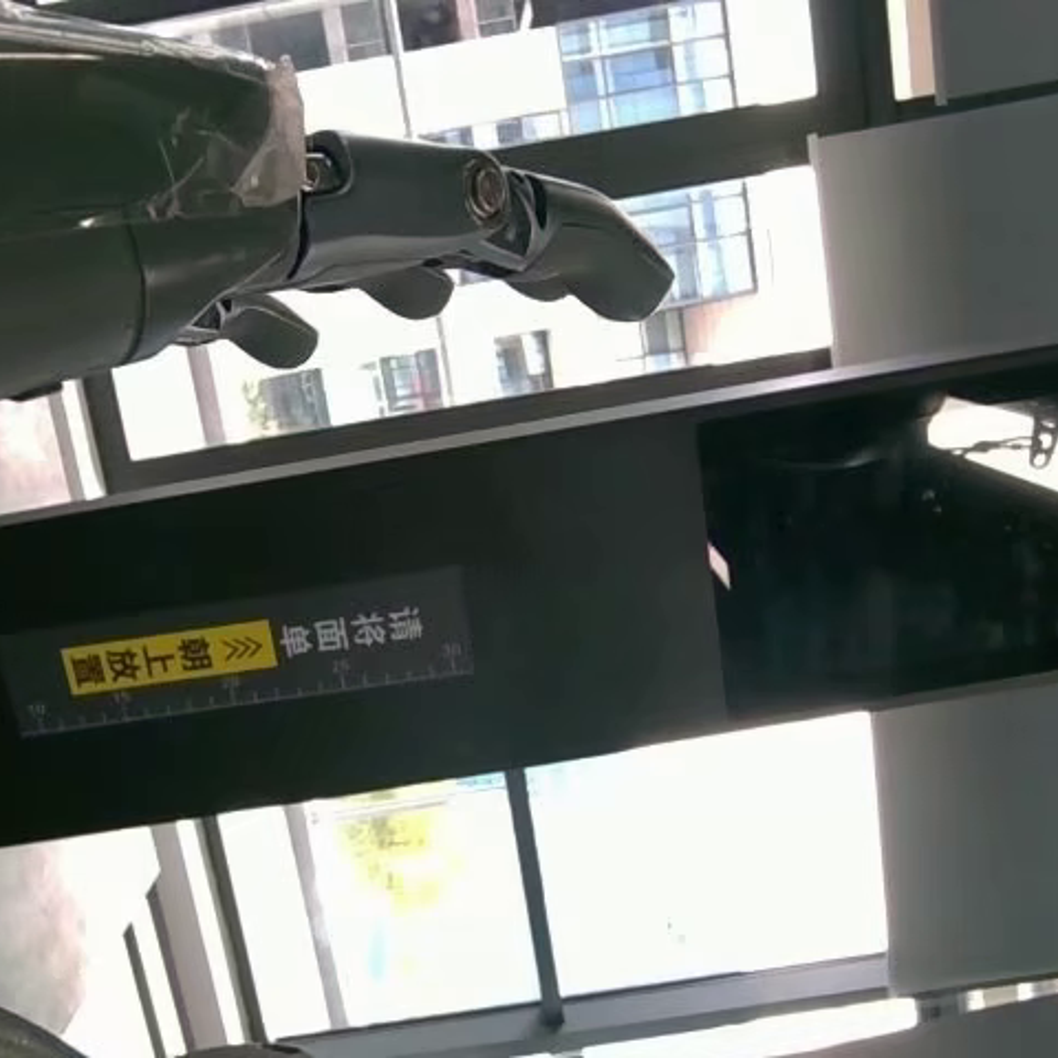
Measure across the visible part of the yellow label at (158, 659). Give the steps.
Actual size ≈ 8.1 cm
Opposite edges: (66, 673), (271, 644)
Size in pixels = √((271 − 66)² + (673 − 644)²) = 207 px
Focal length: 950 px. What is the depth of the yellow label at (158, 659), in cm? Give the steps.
Depth = focal length × actual size / size in pixels = 950 × 8.1 / 207 = 37.2 cm
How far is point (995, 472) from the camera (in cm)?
34.4
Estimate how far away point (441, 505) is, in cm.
35.1
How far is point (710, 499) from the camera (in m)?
0.348
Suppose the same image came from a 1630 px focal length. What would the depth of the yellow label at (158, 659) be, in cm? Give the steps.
Depth = focal length × actual size / size in pixels = 1630 × 8.1 / 207 = 63.8 cm
